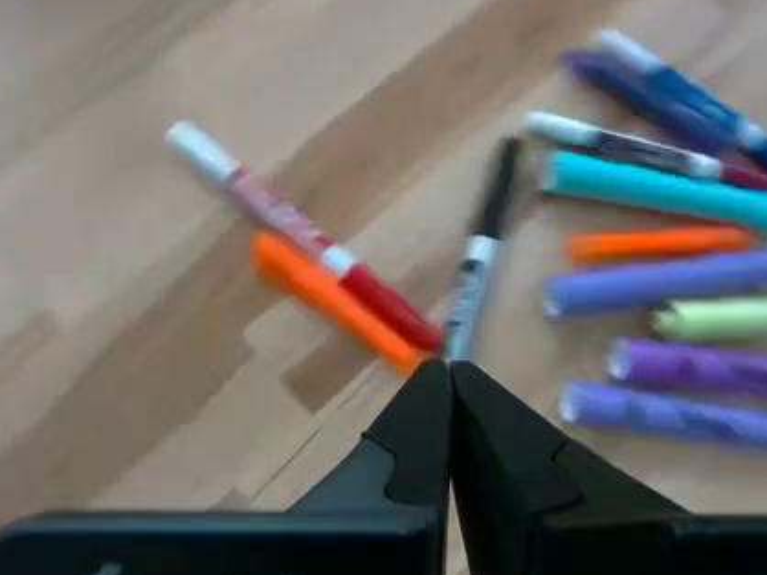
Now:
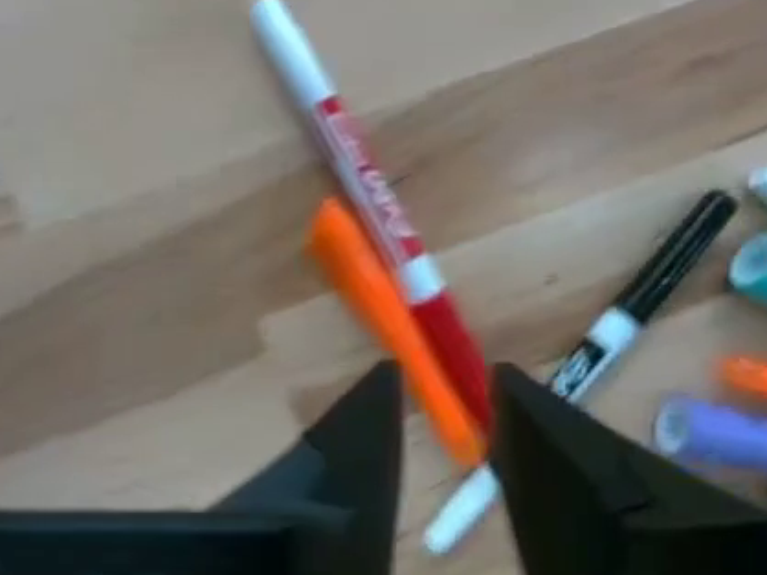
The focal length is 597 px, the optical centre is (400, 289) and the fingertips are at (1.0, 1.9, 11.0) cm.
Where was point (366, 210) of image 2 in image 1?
[285, 230]
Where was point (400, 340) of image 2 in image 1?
[344, 309]
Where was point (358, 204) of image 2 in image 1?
[279, 228]
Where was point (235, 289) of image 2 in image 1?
[218, 318]
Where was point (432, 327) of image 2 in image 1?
[359, 291]
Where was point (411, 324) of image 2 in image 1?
[344, 293]
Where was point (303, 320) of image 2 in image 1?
[273, 322]
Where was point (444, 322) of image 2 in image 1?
[367, 285]
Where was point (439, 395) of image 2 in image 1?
[384, 336]
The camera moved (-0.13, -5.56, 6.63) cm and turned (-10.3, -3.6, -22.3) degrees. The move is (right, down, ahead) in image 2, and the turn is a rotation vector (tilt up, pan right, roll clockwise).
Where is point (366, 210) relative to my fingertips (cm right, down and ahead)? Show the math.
In image 1: (285, 230)
Lens distortion: small
Corrected for the turn = (285, 230) rotated by (10.3, 3.6, 22.3) degrees = (372, 88)
Parallax in y = 88 - 210 = -122 px
Pixels from centre = 88 - 289 = -201 px
Depth = (focal length × move down - pixels from centre × move ahead) / parallax = (597 × (-5.56) - (-201) × 6.63) / (-122) = (-3319.32 - (-1332.63)) / (-122) = -1986.69 / (-122) = 16.3 cm
Right of the camera = (x - centre x) × depth / focal length = (366 - 400) × 16.3 / 597 = -0.9 cm
Down from the camera = (y - centre y) × depth / focal length = (210 - 289) × 16.3 / 597 = -2.2 cm
Offset = (right, down, depth) - fingertips = (-0.9, -2.2, 16.3) - (1.0, 1.9, 11.0) = (-1.9, -4.1, 5.3) cm
Between the fingers? no
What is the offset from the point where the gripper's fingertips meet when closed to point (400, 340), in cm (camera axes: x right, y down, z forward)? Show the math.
In image 1: (344, 309)
Lens distortion: small
Corrected for the turn = (344, 309) rotated by (10.3, 3.6, 22.3) degrees = (398, 188)
Parallax in y = 188 - 340 = -152 px
Pixels from centre = 188 - 289 = -101 px
Depth = (focal length × move down - pixels from centre × move ahead) / parallax = (597 × (-5.56) - (-101) × 6.63) / (-152) = (-3319.32 - (-669.63)) / (-152) = -2649.69 / (-152) = 17.4 cm
Right of the camera = (x - centre x) × depth / focal length = (400 - 400) × 17.4 / 597 = 0.0 cm
Down from the camera = (y - centre y) × depth / focal length = (340 - 289) × 17.4 / 597 = 1.5 cm
Offset = (right, down, depth) - fingertips = (0.0, 1.5, 17.4) - (1.0, 1.9, 11.0) = (-1.0, -0.4, 6.4) cm
Between the fingers? no
